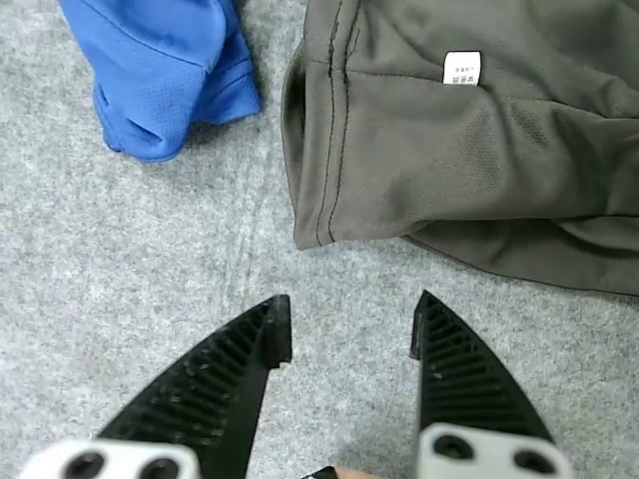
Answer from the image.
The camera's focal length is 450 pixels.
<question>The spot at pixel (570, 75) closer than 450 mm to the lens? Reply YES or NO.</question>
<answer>YES.</answer>
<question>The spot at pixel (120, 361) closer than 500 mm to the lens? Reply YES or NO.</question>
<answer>YES.</answer>
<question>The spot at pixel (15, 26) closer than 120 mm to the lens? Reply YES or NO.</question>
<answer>NO.</answer>
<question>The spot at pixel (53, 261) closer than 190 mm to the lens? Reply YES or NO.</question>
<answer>NO.</answer>
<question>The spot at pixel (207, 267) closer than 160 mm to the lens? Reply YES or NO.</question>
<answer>NO.</answer>
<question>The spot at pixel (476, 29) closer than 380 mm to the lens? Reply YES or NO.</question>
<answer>YES.</answer>
